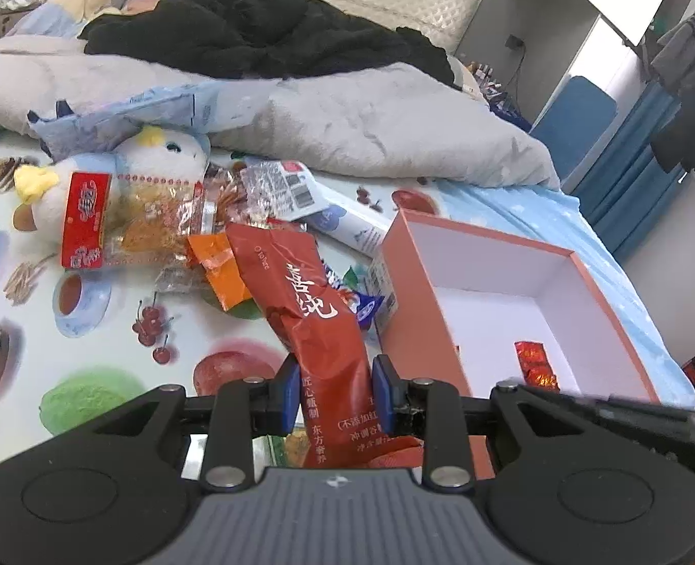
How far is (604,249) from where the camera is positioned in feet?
3.030

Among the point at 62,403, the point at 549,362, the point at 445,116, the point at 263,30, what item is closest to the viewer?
the point at 62,403

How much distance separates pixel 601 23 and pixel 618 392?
196.1cm

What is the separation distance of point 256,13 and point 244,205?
51.4 cm

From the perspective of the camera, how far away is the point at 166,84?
0.516m

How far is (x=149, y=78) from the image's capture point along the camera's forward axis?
0.507 metres

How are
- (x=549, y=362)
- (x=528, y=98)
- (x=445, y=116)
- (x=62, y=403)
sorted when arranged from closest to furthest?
1. (x=62, y=403)
2. (x=549, y=362)
3. (x=445, y=116)
4. (x=528, y=98)

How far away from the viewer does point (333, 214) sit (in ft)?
1.634

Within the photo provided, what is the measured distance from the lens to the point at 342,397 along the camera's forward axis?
5.62 inches

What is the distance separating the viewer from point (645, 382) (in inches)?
15.33

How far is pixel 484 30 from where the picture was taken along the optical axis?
67.81 inches

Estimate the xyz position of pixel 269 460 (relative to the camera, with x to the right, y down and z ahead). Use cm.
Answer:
(-6.7, 15.6, 30.3)

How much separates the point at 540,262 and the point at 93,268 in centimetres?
61.0

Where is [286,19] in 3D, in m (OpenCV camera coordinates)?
(-0.135, -0.590, 0.702)

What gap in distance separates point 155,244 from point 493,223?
62.2 centimetres

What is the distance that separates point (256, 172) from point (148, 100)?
184mm

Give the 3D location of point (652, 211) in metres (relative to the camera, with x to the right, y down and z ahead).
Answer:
(1.905, -0.425, 1.779)

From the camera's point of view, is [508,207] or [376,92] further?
[508,207]

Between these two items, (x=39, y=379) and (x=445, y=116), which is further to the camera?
(x=445, y=116)

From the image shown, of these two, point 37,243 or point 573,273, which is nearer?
point 37,243

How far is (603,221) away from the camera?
82.89 inches

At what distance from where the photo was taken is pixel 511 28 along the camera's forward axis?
5.626 ft

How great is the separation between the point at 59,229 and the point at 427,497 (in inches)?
16.40
